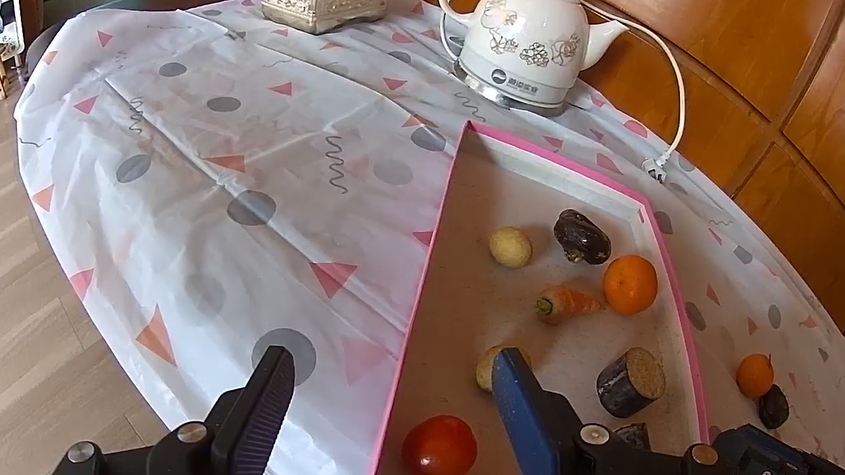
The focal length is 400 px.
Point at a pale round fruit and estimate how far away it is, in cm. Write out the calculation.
Location: (509, 245)
Opposite edges: (500, 228), (520, 267)
Span in the image = sqrt((520 - 500)**2 + (267 - 228)**2) = 44 px
True span ~ 2.7 cm
Depth = focal length * true span / span in the image = 400 * 2.7 / 44 = 24.5 cm
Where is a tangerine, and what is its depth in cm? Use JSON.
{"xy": [628, 280], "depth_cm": 22.7}
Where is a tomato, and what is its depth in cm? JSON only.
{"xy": [440, 448], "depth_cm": 14.0}
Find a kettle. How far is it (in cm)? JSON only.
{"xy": [530, 38], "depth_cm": 37.6}
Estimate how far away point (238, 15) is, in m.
0.48
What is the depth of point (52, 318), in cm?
59.3
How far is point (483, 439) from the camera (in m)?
0.17
